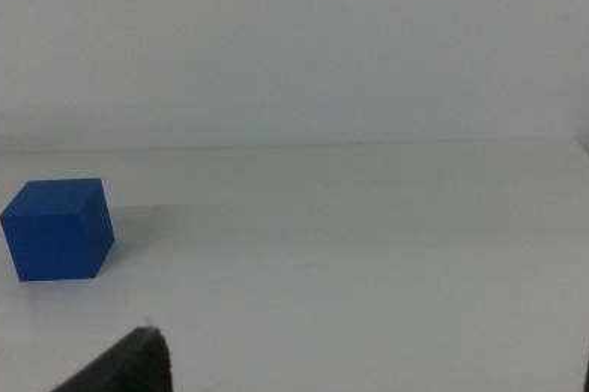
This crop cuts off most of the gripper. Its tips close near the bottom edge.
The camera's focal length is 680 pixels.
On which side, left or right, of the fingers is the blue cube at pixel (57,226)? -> left
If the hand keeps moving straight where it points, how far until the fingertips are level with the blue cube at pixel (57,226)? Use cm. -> 29.8 cm
